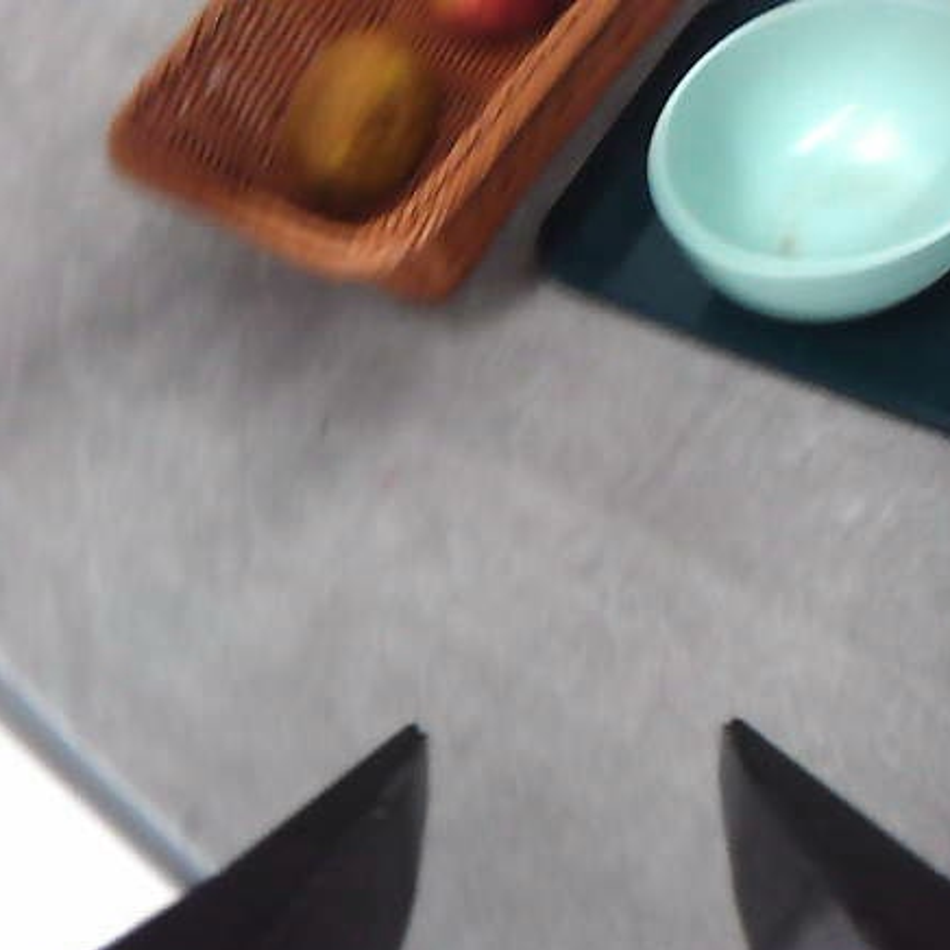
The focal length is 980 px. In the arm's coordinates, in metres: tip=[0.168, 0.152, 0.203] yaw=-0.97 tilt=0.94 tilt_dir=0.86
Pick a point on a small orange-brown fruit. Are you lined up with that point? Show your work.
Small orange-brown fruit: pixel (358, 114)
Going straight down, the gripper lands at: (790, 943)
Gap right in the picture ≈ -0.134 m
Gap up in the picture ≈ 0.315 m
Picture right, in the arm's axes = (cos(yaw), sin(yaw)) = (cos(-0.97), sin(-0.97)) = (0.565, -0.825)
Picture up, in the arm's axes = (-sin(yaw), cos(yaw)) = (0.825, 0.565)
Move = gap right × picture right + gap up × picture up = -0.134 × (0.565, -0.825) + 0.315 × (0.825, 0.565) = (0.184, 0.289) m
Goal = tip + move = (0.168, 0.152) + (0.184, 0.289) = (0.352, 0.441) m
Length of the move = √(0.184² + 0.289²) = 0.343 m
Lined up (within 0.02 m)? 0.343 ≥ 0.02, so no
